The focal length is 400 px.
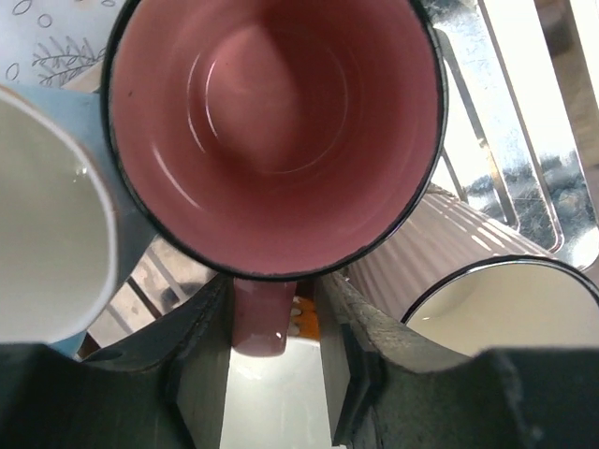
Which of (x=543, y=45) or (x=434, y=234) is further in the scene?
(x=543, y=45)

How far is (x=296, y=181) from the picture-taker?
0.144m

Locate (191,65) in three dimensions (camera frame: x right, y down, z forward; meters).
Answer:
(-0.034, -0.050, 0.127)

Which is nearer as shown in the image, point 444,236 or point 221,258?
point 221,258

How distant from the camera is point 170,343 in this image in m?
0.076

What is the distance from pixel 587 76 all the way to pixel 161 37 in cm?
21.4

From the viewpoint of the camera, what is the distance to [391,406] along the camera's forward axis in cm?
5.1

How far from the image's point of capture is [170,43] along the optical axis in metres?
0.113

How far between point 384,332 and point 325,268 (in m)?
0.029

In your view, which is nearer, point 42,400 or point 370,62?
point 42,400

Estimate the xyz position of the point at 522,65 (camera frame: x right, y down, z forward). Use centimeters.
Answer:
(11.6, -8.2, 21.1)

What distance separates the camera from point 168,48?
114mm

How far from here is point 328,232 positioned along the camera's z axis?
11.9cm

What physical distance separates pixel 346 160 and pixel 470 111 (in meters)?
0.120

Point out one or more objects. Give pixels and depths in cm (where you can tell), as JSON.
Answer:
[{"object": "ribbed lilac cup", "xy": [506, 299]}, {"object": "pink patterned cup", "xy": [272, 131], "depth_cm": 14.4}]

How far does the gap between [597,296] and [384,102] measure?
0.349 ft

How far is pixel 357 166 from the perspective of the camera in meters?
0.129

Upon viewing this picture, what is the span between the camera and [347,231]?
0.116 m
